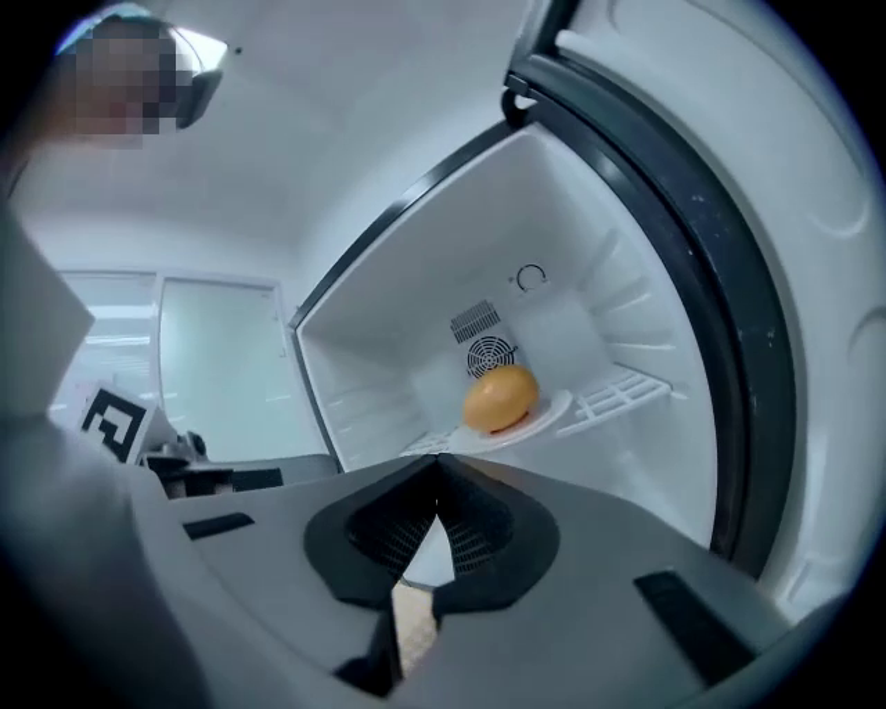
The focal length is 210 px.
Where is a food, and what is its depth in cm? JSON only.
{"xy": [503, 395], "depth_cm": 20.9}
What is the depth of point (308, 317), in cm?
26.4
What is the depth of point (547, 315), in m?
0.312
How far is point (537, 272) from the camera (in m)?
0.313
